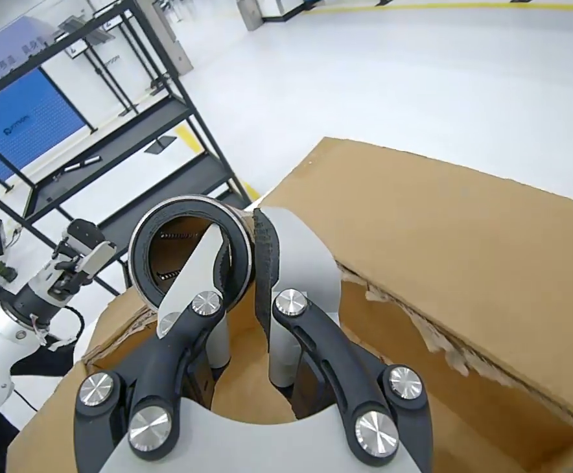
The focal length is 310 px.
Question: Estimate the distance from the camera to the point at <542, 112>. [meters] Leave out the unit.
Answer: 1.39

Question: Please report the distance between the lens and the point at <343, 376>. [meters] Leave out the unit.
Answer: 0.07

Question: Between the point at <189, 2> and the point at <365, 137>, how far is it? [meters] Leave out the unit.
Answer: 4.38

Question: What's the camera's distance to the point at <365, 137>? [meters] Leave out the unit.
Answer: 1.77

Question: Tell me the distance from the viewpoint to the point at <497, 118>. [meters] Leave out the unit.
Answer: 1.48

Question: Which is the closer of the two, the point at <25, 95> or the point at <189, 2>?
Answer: point at <25, 95>

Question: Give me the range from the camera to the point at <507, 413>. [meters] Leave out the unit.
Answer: 0.20

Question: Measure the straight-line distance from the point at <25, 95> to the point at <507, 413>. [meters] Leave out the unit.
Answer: 4.74

